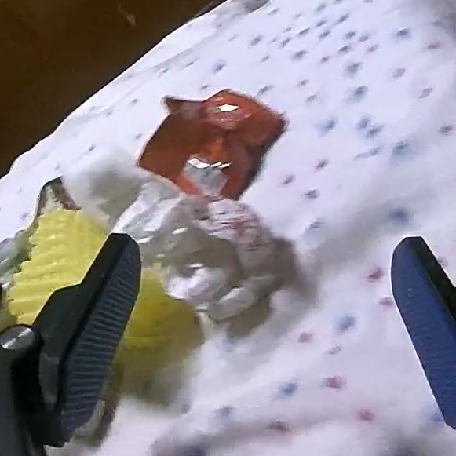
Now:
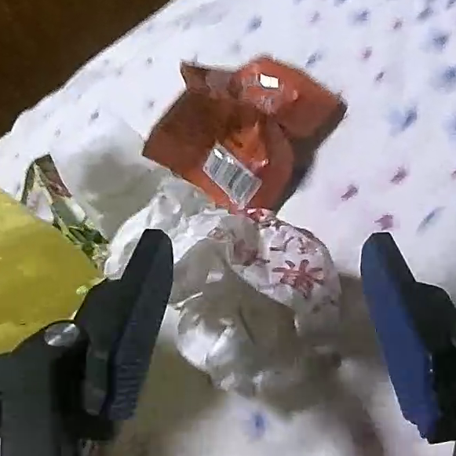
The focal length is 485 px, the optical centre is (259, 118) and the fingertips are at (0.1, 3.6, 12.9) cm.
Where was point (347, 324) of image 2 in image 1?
[277, 262]
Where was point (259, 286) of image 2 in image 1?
[210, 231]
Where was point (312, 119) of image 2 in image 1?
[262, 133]
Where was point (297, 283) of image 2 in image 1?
[235, 228]
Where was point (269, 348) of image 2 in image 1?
[226, 280]
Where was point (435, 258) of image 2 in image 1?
[338, 211]
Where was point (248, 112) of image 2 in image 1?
[214, 130]
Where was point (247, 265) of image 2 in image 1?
[202, 220]
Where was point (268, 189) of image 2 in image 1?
[231, 183]
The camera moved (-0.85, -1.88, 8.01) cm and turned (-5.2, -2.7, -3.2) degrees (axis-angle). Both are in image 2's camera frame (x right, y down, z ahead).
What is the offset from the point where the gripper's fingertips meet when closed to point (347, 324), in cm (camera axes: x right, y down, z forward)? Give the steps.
Match in image 1: (277, 262)
Lens distortion: too large to triangulate
Estimated depth ~ 14.3 cm
Right of the camera ~ 2.8 cm
Down from the camera ~ 6.6 cm
From the fingertips = (right, down, depth) - fingertips = (2.8, 6.6, 14.3) - (0.1, 3.6, 12.9) = (2.7, 3.0, 1.4) cm
If I closed now, would that point be between the fingertips? no
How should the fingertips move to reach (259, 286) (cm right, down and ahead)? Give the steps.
Match in image 1: (210, 231)
Lens distortion: small
Without the rotation = (210, 231) rotated by (5.2, 2.7, 3.2) degrees = (229, 183)
Shift in y = 183 - 286 = -103 px
Pixels from centre = 183 - 118 = 65 px
Depth = (focal length * move down - pixels from centre * move ahead) / shift = (485 * (-1.88) - 65 * 8.01) / (-103) = (-911.8 - 520.65) / (-103) = -1432.45 / (-103) = 13.9 cm
Right of the camera ~ 0.0 cm
Down from the camera ~ 5.0 cm
From the fingertips = (right, down, depth) - fingertips = (0.0, 5.0, 13.9) - (0.1, 3.6, 12.9) = (-0.1, 1.4, 1.0) cm
If I closed now, would that point be between the fingertips? maybe
